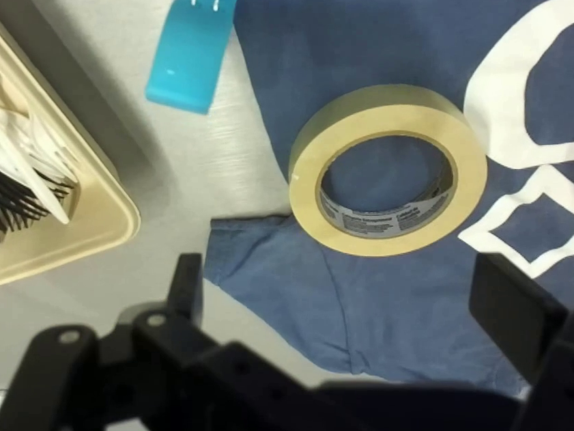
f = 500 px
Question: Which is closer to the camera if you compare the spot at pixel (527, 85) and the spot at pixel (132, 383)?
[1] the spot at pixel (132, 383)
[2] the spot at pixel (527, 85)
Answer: 1

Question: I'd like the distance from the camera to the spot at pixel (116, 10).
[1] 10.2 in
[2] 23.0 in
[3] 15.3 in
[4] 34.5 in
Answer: 1

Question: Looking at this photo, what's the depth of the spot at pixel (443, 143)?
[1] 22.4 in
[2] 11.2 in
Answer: 2

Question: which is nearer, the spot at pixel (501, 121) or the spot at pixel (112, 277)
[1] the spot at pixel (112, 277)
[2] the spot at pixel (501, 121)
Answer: 2

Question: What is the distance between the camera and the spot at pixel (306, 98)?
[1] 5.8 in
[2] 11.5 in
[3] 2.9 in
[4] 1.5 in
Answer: 2

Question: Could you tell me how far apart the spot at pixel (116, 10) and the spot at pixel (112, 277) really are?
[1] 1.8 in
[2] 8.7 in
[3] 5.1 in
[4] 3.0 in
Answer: 2

